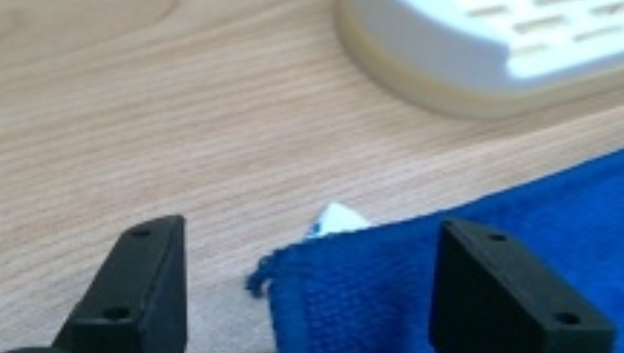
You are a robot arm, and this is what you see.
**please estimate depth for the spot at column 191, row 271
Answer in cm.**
Approx. 12.4 centimeters.

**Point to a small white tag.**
column 335, row 222

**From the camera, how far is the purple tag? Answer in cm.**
I can't answer that: there isn't a purple tag in the photo.

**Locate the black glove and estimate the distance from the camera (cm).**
This image doesn't seem to have a black glove in it.

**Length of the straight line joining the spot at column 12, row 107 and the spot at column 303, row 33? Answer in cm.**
Approx. 8.2 centimeters.

